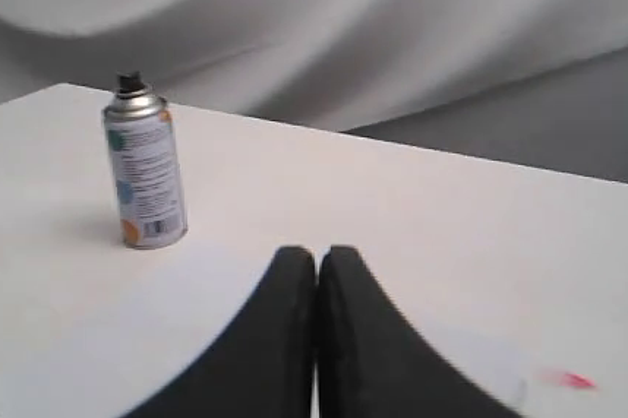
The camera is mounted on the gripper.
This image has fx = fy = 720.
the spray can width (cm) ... 5.5
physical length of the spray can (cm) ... 15.8
